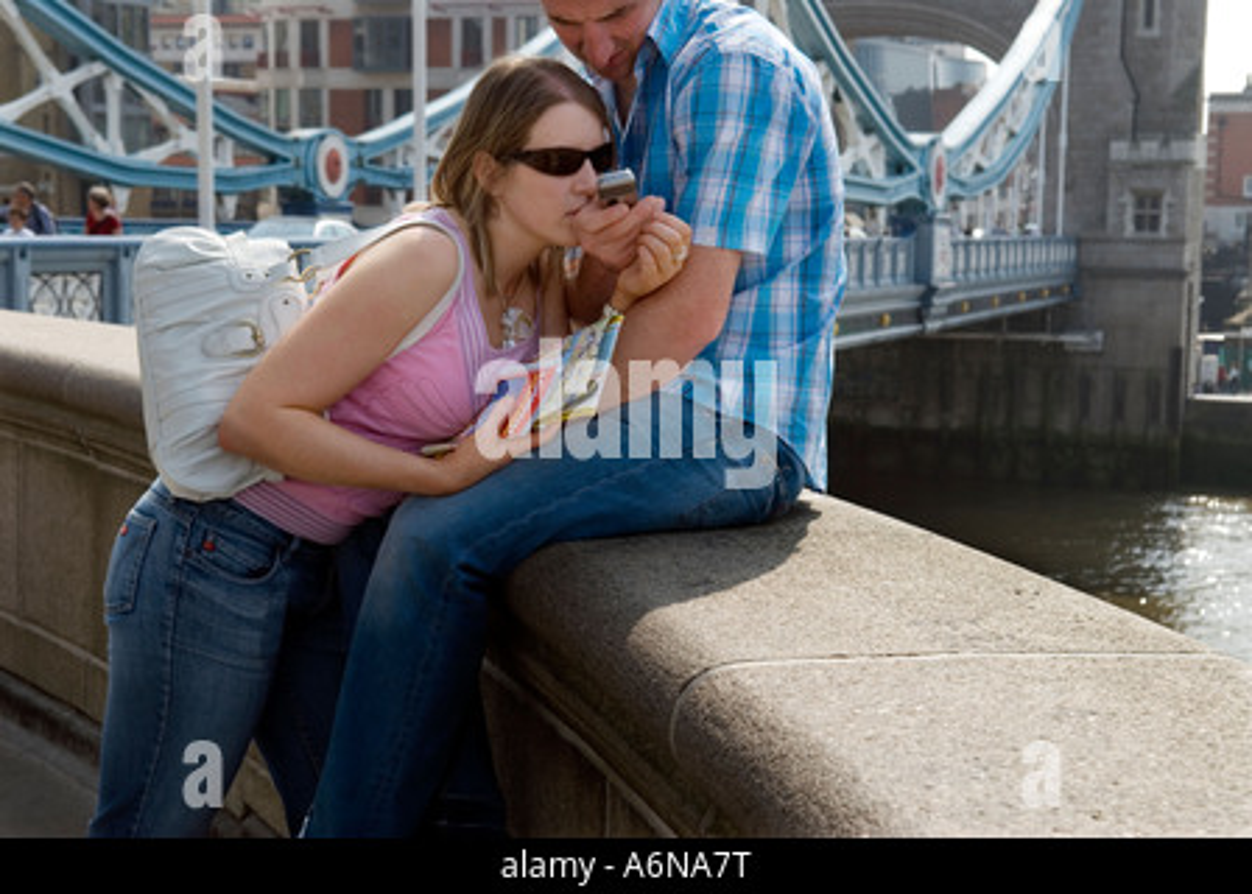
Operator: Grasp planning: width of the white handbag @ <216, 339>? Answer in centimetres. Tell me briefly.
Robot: The width of the white handbag @ <216, 339> is 36 centimetres.
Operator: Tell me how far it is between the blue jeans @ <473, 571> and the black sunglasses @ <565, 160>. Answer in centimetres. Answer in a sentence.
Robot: The distance from the blue jeans @ <473, 571> to the black sunglasses @ <565, 160> is 59 centimetres.
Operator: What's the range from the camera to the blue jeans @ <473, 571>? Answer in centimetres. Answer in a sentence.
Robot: The photo places the blue jeans @ <473, 571> at a depth of 361 centimetres.
